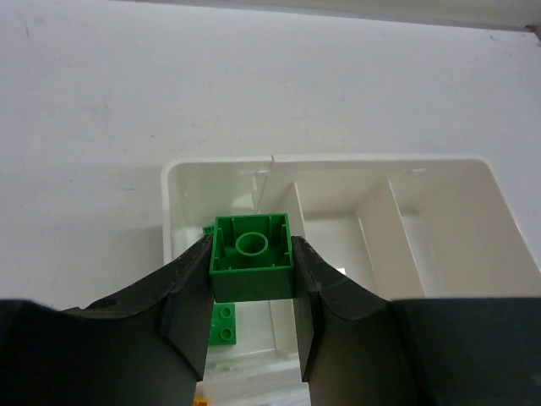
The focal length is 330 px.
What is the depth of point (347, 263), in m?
0.318
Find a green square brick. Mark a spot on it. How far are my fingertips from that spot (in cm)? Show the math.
Where the fingertips would meet: at (259, 243), depth ≈ 14.9 cm
Green square brick: at (252, 279), depth ≈ 12.3 cm
Ahead = object depth - fingertip depth = 12.3 - 14.9 = -2.6 cm
Right of the fingertips ≈ -0.2 cm
Down from the fingertips ≈ 1.0 cm
Straight-line distance = sqrt(ahead^2 + right^2 + down^2) = sqrt((-2.6)^2 + (-0.2)^2 + 1.0^2) = 2.8 cm
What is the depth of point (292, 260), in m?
0.127
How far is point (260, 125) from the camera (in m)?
0.371
